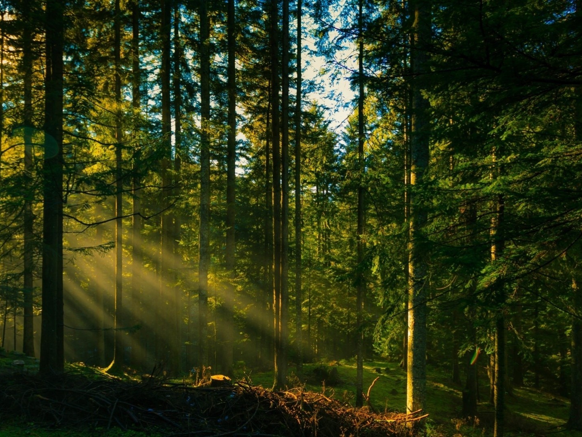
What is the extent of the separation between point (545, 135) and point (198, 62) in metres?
11.1

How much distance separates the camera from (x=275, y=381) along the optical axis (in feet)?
36.1

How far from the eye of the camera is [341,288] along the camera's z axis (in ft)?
72.6

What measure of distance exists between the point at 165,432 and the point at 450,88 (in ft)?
23.7

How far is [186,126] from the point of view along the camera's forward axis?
10.8 meters

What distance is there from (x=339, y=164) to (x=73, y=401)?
10.7m

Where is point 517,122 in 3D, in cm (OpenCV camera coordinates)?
(357, -152, 582)

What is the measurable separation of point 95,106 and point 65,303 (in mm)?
26555

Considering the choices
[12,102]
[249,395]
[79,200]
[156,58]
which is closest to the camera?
[249,395]

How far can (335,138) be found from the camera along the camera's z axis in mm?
13230

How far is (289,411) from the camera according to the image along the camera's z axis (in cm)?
565

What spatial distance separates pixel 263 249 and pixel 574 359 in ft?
44.0

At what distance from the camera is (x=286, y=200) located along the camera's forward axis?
37.5 ft

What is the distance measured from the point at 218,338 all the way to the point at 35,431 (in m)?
11.7

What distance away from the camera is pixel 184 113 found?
42.8 ft

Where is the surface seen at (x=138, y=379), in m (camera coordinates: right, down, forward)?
(-5.42, 5.70, 11.80)

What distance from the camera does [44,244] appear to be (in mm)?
6985

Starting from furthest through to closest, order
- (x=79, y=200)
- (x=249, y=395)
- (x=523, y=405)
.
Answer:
(x=79, y=200), (x=523, y=405), (x=249, y=395)

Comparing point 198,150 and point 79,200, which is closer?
point 198,150

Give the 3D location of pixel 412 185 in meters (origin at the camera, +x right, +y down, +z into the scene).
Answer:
(2.17, -0.60, 6.44)

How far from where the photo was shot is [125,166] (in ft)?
30.9

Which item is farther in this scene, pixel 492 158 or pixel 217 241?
pixel 217 241
